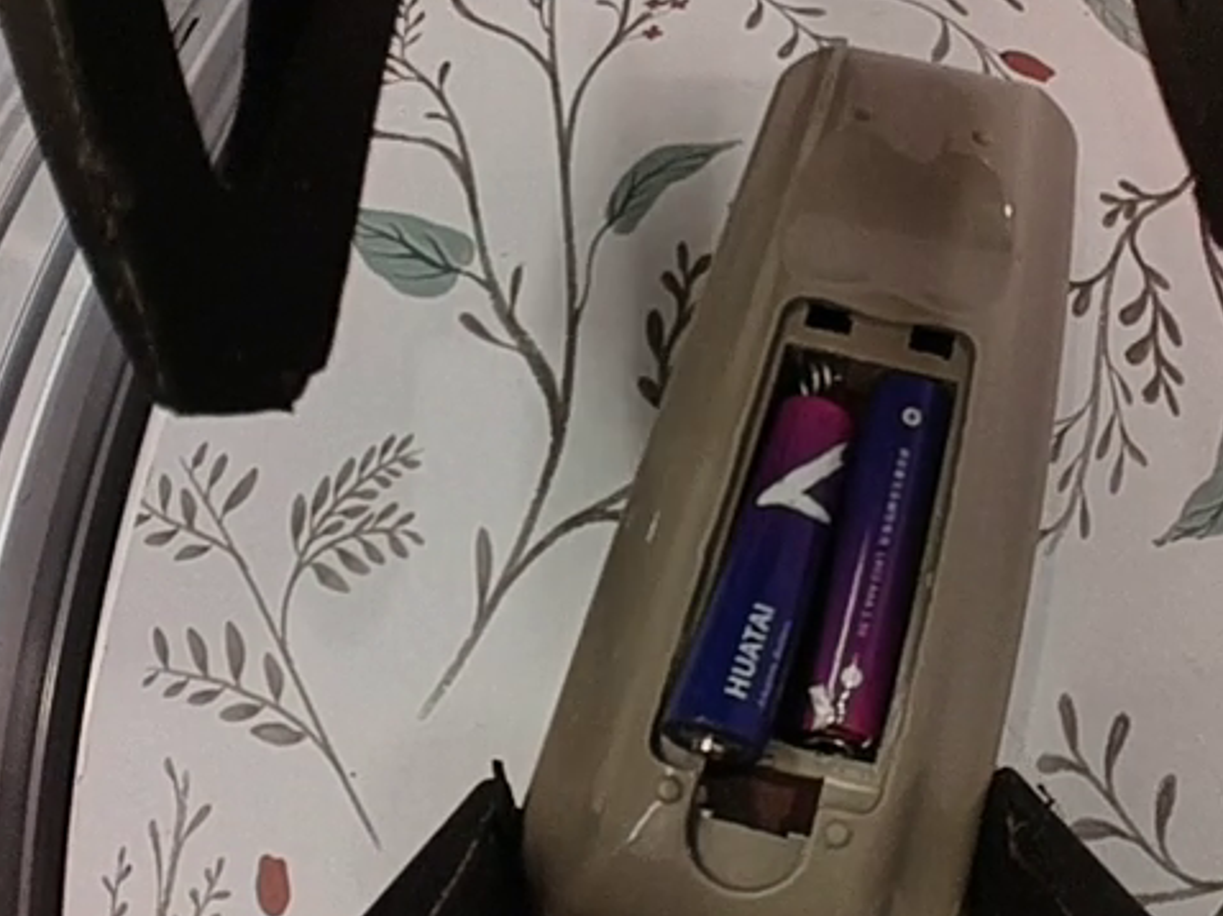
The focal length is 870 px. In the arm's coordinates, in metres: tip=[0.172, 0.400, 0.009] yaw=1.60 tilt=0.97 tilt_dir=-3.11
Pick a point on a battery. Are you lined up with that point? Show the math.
Battery: at (727, 689)
Spot straight below the gripper: (747, 817)
Error right in the image ≈ -0.002 m
Error up in the image ≈ 0.012 m
Image right, in the arm's axes = (cos(yaw), sin(yaw)) = (cos(1.60), sin(1.60)) = (-0.029, 1.000)
Image up, in the arm's axes = (-sin(yaw), cos(yaw)) = (-1.000, -0.029)
Move = error right * image right + error up * image up = -0.002 * (-0.029, 1.000) + 0.012 * (-1.000, -0.029) = (-0.012, -0.002) m
Goal = tip + move = (0.172, 0.400) + (-0.012, -0.002) = (0.160, 0.398) m
Distance to move = sqrt((-0.012)^2 + (-0.002)^2) = 0.012 m
Lined up (within 0.02 m)? 0.012 < 0.02, so yes
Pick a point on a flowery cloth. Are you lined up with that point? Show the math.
Flowery cloth: at (354, 579)
Spot straight below the gripper: (747, 817)
Error right in the image ≈ -0.055 m
Error up in the image ≈ 0.031 m
Image right, in the arm's axes = (cos(yaw), sin(yaw)) = (cos(1.60), sin(1.60)) = (-0.029, 1.000)
Image up, in the arm's axes = (-sin(yaw), cos(yaw)) = (-1.000, -0.029)
Move = error right * image right + error up * image up = -0.055 * (-0.029, 1.000) + 0.031 * (-1.000, -0.029) = (-0.029, -0.056) m
Goal = tip + move = (0.172, 0.400) + (-0.029, -0.056) = (0.143, 0.344) m
Distance to move = sqrt((-0.029)^2 + (-0.056)^2) = 0.063 m
Lined up (within 0.02 m)? 0.063 >= 0.02, so no
